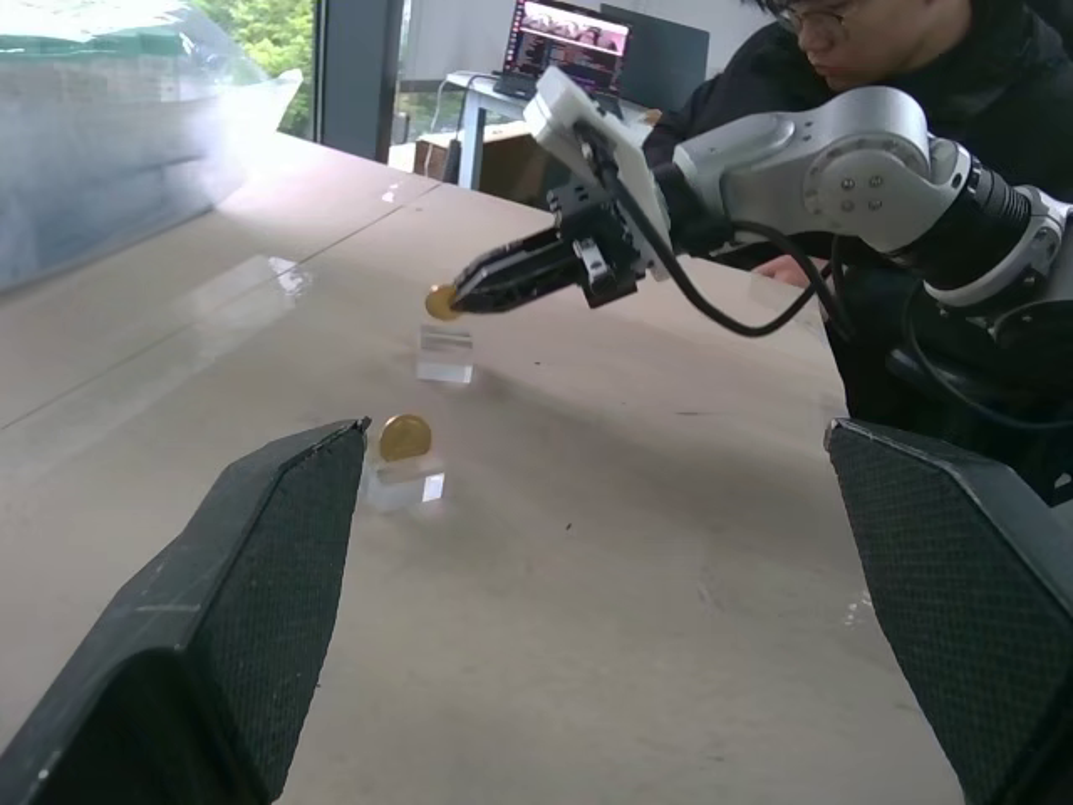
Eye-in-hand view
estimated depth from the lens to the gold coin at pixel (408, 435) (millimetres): 279
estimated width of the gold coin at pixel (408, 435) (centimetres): 2
